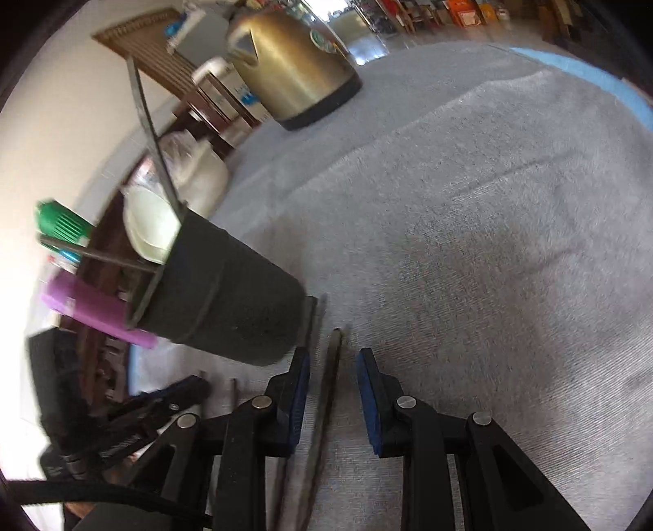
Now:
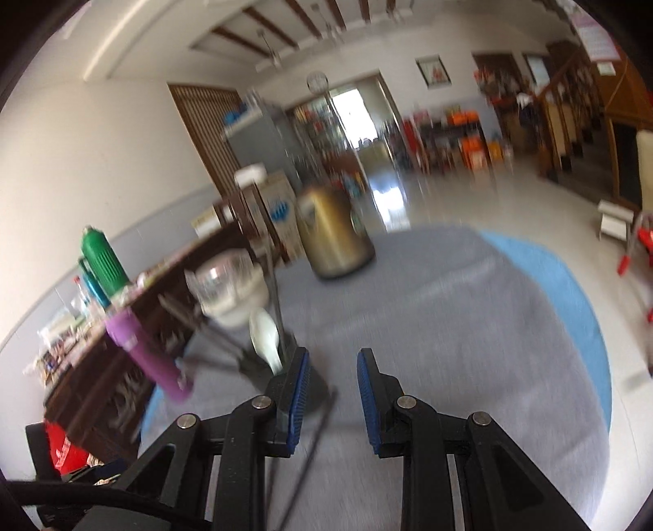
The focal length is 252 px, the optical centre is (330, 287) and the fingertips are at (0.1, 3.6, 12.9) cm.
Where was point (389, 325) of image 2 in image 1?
[401, 154]
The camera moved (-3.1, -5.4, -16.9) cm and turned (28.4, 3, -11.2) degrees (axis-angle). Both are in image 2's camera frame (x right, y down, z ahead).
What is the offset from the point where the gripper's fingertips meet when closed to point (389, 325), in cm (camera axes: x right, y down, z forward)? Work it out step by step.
Match in image 1: (401, 154)
Lens distortion: too large to triangulate
Depth ≈ 37.4 cm
Right of the camera ≈ 9.0 cm
Down from the camera ≈ 5.8 cm
From the fingertips = (right, down, depth) − fingertips = (9.0, 5.8, 37.4) − (0.1, 3.6, 12.9) = (8.9, 2.2, 24.5) cm
Would closing now pinch that exact spot? no
